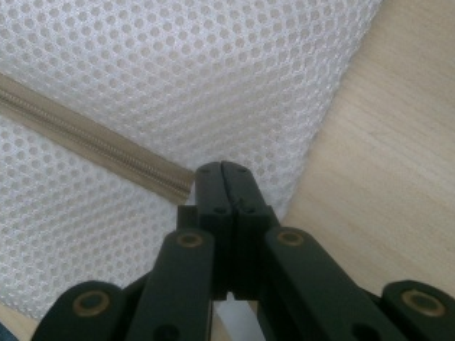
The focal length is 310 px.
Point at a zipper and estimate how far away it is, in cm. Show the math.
Pixel: (52, 120)
Edges: (26, 125), (41, 96)
Size in the image = √((41 − 26)² + (125 − 96)²) = 33 px
True size ≈ 1.2 cm
Depth = focal length × true size ÷ size in the image = 310 × 1.2 ÷ 33 = 11.3 cm
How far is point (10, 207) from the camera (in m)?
0.118
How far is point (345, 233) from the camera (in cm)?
10.2
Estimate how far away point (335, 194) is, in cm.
10.3
